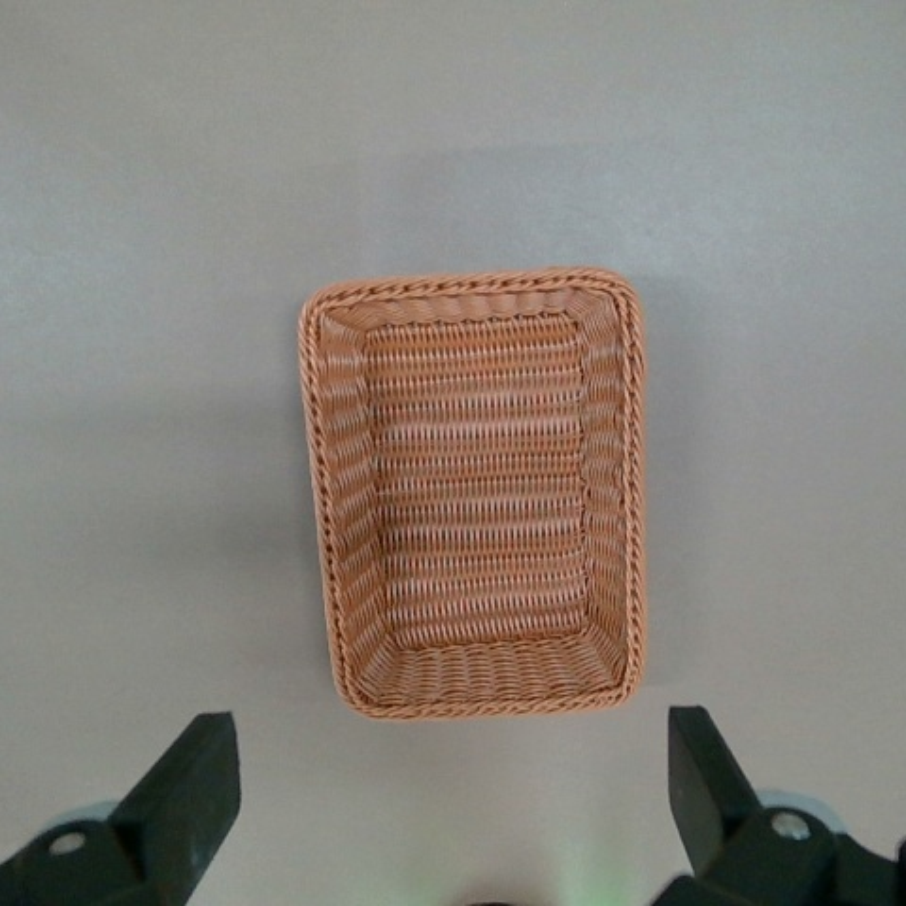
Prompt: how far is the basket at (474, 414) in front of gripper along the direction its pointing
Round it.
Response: 17 in

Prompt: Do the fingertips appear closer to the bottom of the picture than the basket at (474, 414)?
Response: yes

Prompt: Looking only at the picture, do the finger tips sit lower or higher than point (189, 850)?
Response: higher

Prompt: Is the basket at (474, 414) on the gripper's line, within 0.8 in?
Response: no

